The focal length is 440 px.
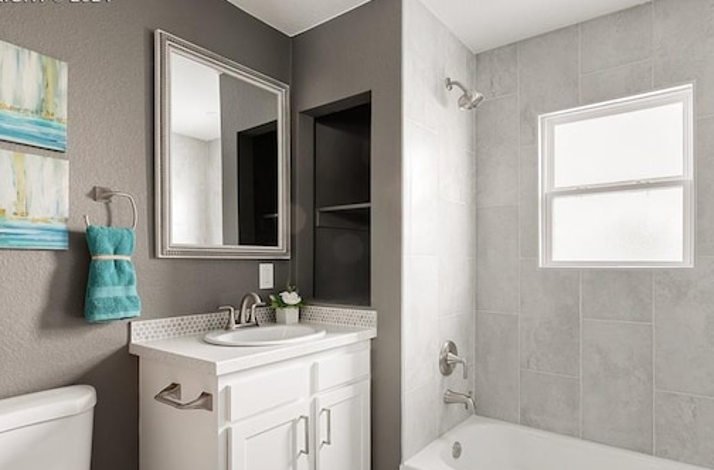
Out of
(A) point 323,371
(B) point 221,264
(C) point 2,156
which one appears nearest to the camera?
(C) point 2,156

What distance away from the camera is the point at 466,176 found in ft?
8.33

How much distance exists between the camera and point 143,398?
1776mm

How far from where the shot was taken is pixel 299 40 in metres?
2.51

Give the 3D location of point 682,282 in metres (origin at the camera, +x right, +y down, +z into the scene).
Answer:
(1.50, 0.22, 1.90)

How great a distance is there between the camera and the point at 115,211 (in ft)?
5.89

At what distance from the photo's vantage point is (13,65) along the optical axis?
156 centimetres

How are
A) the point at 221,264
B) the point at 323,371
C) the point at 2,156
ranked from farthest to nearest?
the point at 221,264, the point at 323,371, the point at 2,156

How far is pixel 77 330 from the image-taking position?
5.46 ft

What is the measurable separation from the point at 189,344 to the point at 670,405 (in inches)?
84.8

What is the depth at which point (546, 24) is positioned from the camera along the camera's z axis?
231 centimetres

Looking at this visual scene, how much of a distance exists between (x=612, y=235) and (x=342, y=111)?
1.63 meters

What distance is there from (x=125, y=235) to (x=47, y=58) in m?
0.65

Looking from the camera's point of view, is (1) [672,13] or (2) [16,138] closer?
(2) [16,138]

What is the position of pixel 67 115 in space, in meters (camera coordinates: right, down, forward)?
(-1.03, -0.42, 1.68)

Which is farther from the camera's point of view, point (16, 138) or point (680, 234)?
point (680, 234)

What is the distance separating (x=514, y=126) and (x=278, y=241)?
4.84ft

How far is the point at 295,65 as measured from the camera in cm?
253

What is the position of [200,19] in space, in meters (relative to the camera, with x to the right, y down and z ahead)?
(-0.70, -0.98, 2.11)

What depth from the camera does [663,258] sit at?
2.02 m

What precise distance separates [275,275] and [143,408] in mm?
884

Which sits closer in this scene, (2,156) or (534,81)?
(2,156)

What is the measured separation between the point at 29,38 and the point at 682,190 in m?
2.71
